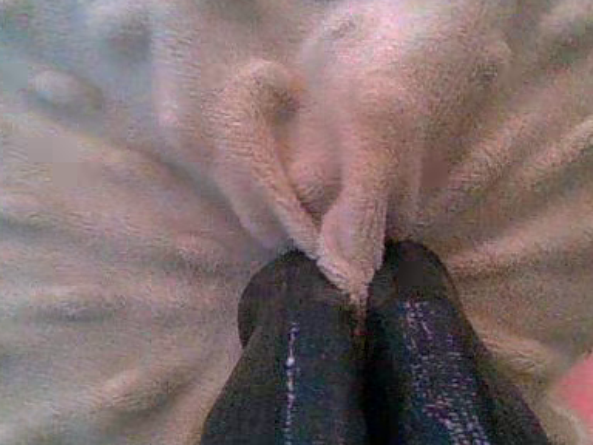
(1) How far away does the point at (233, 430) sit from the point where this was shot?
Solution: 62mm
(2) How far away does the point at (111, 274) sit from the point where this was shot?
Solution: 104mm
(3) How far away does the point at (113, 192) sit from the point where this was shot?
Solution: 105mm
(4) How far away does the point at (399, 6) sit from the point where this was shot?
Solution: 97mm
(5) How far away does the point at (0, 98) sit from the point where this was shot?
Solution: 106mm
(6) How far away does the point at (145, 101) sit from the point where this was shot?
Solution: 102mm
